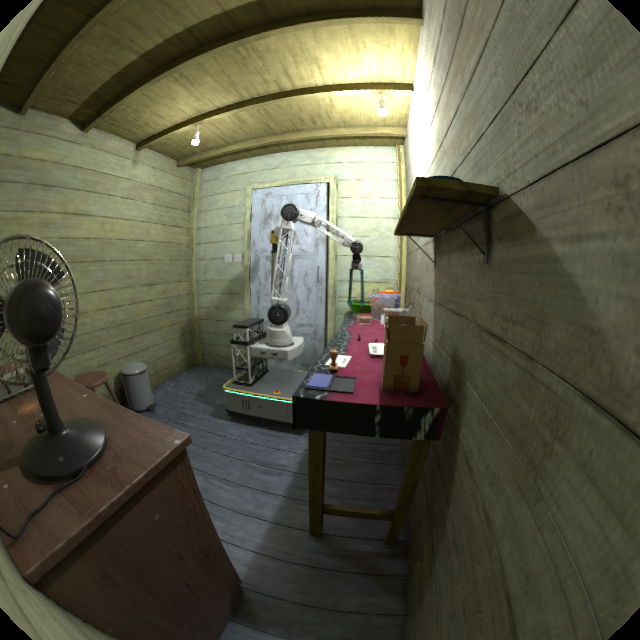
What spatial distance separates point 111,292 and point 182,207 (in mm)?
1252

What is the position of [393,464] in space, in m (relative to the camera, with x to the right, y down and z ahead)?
(0.444, 0.873, 1.357)

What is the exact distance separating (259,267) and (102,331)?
1593 mm

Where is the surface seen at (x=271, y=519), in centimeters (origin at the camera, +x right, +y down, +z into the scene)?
(-22.8, 93.7, 95.2)

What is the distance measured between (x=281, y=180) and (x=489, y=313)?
2.36m

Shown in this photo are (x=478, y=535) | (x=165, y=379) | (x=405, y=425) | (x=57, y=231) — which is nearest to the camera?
(x=478, y=535)

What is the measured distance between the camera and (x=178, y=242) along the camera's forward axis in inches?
94.57

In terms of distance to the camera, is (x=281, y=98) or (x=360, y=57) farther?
(x=281, y=98)

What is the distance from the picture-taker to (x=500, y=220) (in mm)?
413

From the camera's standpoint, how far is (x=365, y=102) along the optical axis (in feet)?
4.42

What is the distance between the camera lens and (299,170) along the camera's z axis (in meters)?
2.24

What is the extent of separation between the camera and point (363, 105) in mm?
1389

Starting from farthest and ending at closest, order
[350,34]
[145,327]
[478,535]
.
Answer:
[145,327] → [350,34] → [478,535]

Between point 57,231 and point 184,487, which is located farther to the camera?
point 57,231

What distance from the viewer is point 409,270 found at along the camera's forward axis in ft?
6.38

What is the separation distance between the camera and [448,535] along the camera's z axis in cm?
44.7

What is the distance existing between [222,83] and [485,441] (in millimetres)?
2082

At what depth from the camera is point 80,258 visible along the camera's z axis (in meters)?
1.30

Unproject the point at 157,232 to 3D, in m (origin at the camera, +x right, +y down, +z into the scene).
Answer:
(-1.579, -0.850, 2.079)

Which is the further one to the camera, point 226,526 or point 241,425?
point 241,425

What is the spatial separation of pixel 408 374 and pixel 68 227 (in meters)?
2.25

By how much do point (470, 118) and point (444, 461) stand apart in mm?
989

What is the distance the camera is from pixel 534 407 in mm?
278
